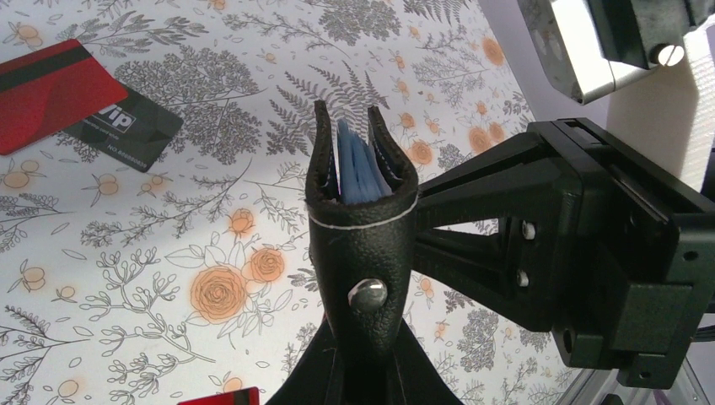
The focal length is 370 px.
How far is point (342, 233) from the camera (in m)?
0.054
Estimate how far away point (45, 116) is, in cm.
24.1
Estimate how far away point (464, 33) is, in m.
0.519
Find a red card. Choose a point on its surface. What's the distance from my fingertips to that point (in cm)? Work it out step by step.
Where the fingertips would meet: at (366, 333), depth ≈ 9.5 cm
Red card: at (58, 86), depth ≈ 24.9 cm
Forward = object depth - fingertip depth = 24.9 - 9.5 = 15.4 cm
Right of the fingertips ≈ -20.9 cm
Down from the fingertips ≈ -11.4 cm
Distance = sqrt(forward^2 + right^2 + down^2) = sqrt(15.4^2 + (-20.9)^2 + (-11.4)^2) = 28.4 cm
